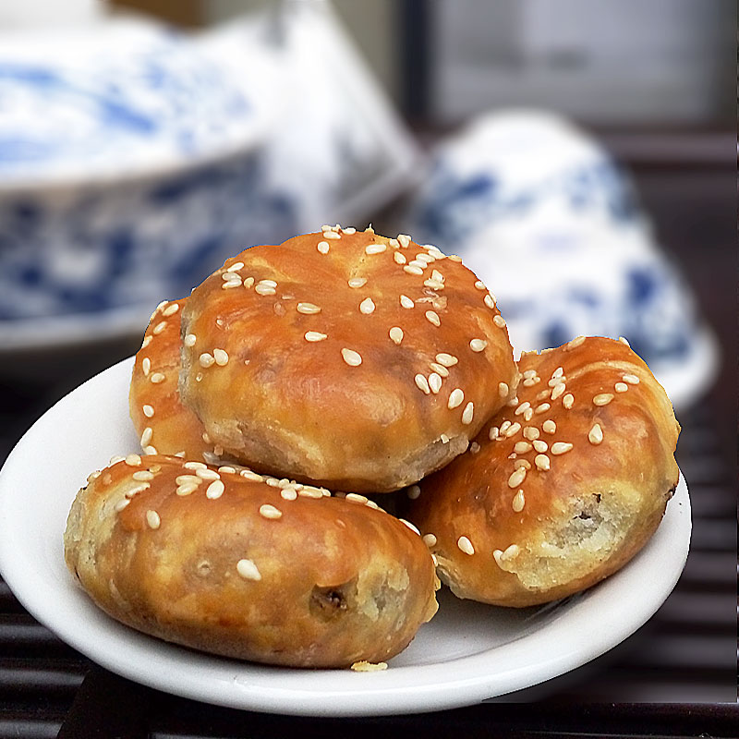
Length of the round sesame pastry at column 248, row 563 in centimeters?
Around 6 cm
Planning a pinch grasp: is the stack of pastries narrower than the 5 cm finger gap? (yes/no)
No
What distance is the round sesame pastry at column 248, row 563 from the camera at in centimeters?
Around 25 cm
